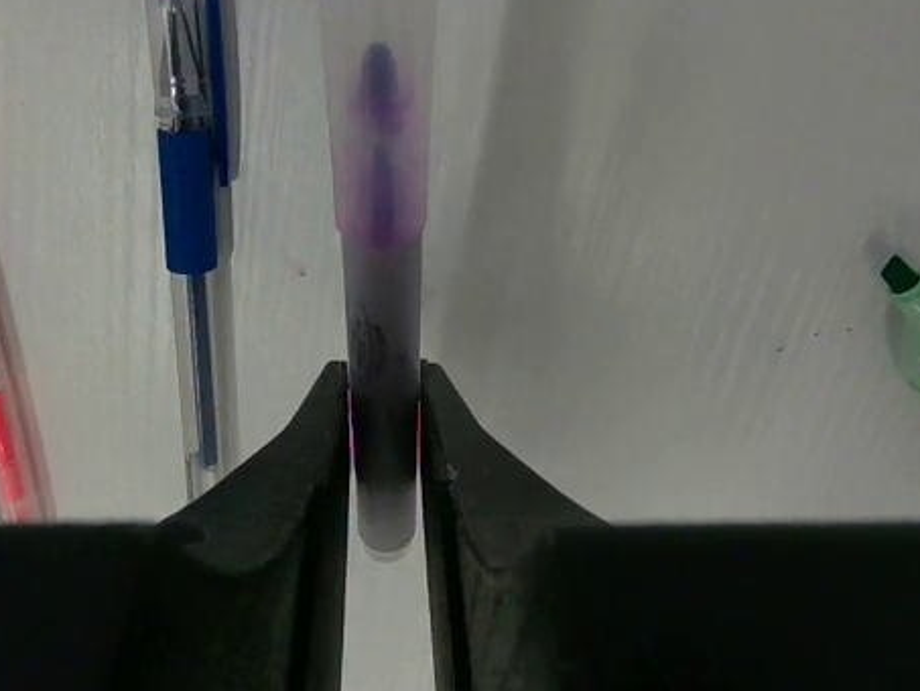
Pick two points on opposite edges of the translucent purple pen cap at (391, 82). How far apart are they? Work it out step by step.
Actual size ≈ 2.0 cm
Edges: (325, 82), (431, 82)
Size in the image = 431 - 325 = 106 px
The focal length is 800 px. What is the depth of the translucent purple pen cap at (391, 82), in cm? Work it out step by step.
Distance from the camera = focal length · actual size / size in the image = 800 · 2.0 / 106 = 15.1 cm
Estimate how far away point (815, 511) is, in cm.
17.6
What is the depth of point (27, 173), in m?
0.167
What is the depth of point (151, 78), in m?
0.157
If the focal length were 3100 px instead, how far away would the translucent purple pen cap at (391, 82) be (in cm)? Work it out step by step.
Distance from the camera = focal length · actual size / size in the image = 3100 · 2.0 / 106 = 58.5 cm
